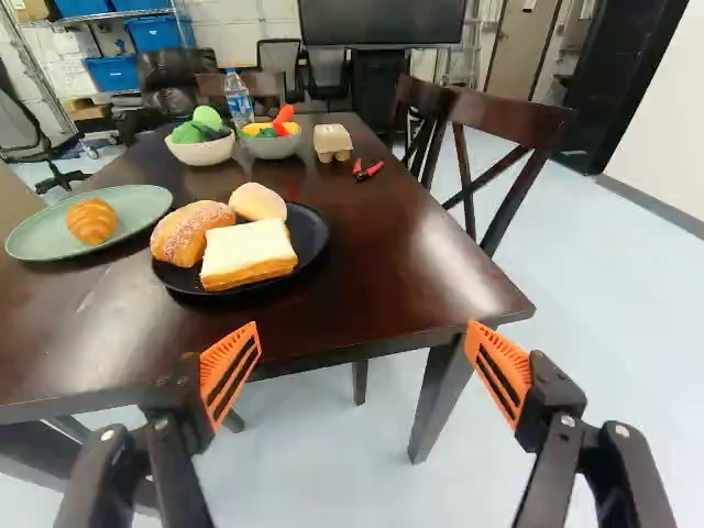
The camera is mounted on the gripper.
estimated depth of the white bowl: 65.1 centimetres
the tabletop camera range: 38.5 centimetres
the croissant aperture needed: 7.1 centimetres
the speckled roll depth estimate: 36.5 centimetres
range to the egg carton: 67.8 centimetres
